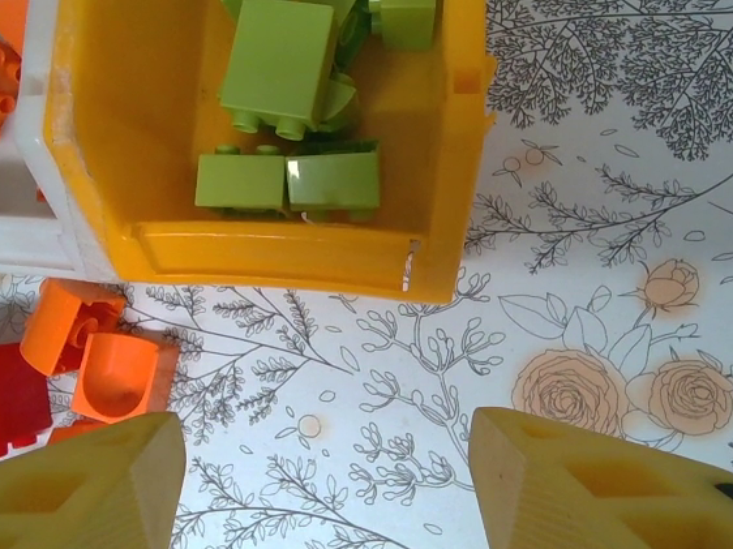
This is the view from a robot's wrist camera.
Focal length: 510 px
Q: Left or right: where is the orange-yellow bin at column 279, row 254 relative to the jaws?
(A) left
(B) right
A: (A) left
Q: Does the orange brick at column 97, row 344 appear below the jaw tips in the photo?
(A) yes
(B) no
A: (B) no
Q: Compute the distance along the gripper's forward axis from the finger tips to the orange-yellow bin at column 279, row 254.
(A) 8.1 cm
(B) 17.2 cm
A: (A) 8.1 cm
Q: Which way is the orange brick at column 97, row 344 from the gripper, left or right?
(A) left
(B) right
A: (A) left
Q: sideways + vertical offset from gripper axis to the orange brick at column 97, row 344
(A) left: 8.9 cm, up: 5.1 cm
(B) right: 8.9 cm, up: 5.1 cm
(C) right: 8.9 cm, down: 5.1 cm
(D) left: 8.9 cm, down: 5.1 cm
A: (D) left: 8.9 cm, down: 5.1 cm
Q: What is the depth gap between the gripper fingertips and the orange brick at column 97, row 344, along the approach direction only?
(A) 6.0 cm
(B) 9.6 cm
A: (B) 9.6 cm
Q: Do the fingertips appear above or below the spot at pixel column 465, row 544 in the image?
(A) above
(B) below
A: (A) above
